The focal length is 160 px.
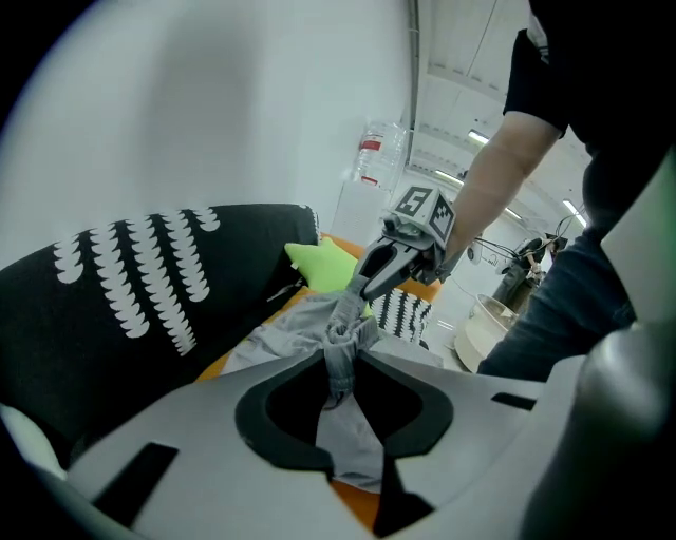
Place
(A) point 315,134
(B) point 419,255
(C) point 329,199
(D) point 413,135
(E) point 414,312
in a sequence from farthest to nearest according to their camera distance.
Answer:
(D) point 413,135 → (C) point 329,199 → (E) point 414,312 → (A) point 315,134 → (B) point 419,255

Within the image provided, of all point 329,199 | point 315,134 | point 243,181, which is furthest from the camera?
point 329,199

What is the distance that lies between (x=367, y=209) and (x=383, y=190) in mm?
177

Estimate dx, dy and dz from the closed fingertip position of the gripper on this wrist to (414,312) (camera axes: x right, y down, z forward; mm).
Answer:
(318, 126, 526)

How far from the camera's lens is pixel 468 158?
281.2 cm

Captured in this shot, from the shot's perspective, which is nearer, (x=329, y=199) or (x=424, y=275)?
(x=424, y=275)

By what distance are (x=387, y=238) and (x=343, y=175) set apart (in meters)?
0.852

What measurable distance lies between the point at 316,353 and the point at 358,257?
2.113 feet

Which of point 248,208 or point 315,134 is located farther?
point 315,134

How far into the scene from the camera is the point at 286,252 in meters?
0.514

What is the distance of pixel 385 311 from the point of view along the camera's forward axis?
1.905ft

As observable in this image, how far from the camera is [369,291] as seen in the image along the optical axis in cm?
21.9

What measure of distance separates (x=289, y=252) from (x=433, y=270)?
0.420 m

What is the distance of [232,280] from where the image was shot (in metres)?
0.335

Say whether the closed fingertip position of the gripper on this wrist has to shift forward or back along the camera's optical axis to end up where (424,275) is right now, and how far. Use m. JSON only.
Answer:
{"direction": "forward", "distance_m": 0.134}

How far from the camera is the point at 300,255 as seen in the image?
0.506m

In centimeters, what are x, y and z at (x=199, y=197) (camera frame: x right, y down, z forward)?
(-30.2, -15.9, 26.3)

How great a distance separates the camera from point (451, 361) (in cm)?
99.7

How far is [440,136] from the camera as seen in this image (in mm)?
2529

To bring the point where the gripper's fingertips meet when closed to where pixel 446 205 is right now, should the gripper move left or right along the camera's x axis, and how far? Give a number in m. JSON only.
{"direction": "right", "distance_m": 0.150}

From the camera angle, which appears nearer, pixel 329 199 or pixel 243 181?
pixel 243 181

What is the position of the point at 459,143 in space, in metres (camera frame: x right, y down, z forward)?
(2.657, -2.793, 2.425)

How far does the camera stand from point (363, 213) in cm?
105.0

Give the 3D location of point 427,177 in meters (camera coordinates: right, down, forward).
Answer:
(3.116, -3.293, 4.726)

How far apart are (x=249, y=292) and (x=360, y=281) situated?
31.1 cm

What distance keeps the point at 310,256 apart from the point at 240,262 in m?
0.215

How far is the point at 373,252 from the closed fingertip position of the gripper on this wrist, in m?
0.186
